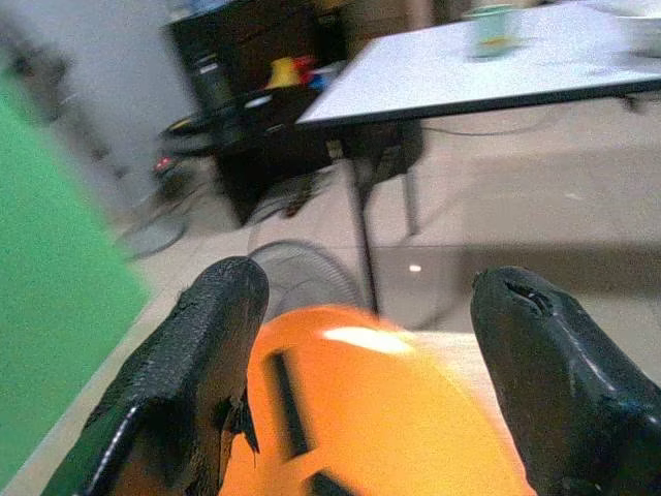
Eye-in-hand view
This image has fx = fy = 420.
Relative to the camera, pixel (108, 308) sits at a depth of 37 centimeters.
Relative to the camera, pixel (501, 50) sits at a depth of 79 centimeters.
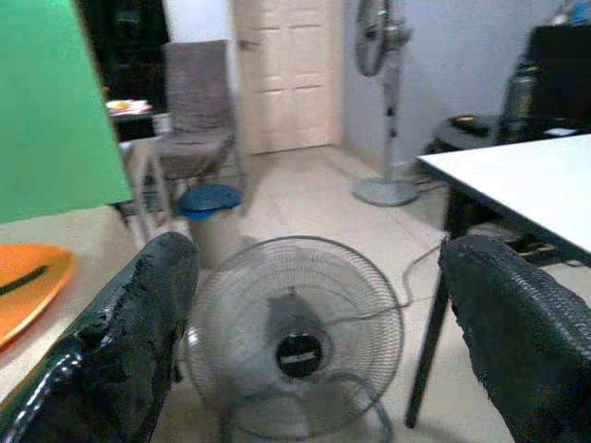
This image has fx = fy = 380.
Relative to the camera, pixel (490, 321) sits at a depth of 8 centimeters.
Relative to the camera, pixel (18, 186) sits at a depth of 48 centimeters.
